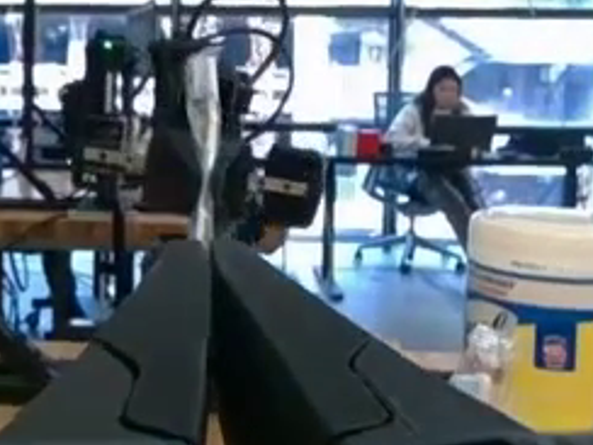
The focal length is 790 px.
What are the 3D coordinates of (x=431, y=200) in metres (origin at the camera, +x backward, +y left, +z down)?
(-4.217, -0.659, -0.120)

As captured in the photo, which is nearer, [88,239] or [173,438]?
[173,438]

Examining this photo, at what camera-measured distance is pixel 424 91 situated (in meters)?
4.427

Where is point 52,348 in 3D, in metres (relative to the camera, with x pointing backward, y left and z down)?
(-0.846, 0.266, 0.139)

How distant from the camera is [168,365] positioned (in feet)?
0.232

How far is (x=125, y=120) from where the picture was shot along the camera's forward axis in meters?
0.596

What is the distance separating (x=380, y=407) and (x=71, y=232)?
1.682 meters

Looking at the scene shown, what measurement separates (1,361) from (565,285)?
510mm

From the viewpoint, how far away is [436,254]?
14.637 ft

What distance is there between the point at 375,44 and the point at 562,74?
104.2 centimetres

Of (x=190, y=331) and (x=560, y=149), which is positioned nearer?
(x=190, y=331)

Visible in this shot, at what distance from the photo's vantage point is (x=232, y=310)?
0.295 ft

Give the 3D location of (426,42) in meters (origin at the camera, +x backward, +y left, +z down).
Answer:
(-4.564, -0.710, -1.011)

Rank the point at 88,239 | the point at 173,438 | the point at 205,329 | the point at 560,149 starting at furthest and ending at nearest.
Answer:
the point at 560,149, the point at 88,239, the point at 205,329, the point at 173,438

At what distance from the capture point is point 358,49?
4525 millimetres

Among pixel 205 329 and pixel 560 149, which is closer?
pixel 205 329

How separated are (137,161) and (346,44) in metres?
4.068

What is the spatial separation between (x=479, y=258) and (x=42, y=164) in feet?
5.860

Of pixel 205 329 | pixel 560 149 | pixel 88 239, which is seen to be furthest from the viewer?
pixel 560 149

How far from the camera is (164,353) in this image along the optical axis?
7.3 centimetres

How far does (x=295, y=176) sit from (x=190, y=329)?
523 mm

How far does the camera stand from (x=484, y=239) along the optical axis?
0.567 metres

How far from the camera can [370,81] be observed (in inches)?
179.54
